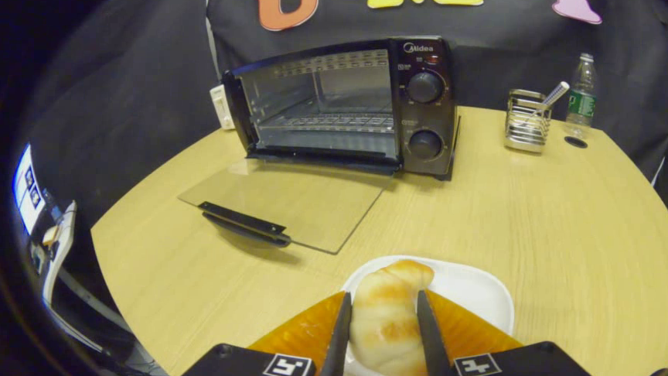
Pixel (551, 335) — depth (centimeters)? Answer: 9.6 centimeters.
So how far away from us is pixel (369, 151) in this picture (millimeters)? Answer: 329 millimeters.
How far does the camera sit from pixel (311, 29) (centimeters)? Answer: 68.6 centimeters.
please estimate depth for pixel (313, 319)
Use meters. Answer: 0.110 meters.
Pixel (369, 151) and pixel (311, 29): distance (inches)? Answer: 26.9 inches.
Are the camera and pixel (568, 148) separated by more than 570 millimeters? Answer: No.
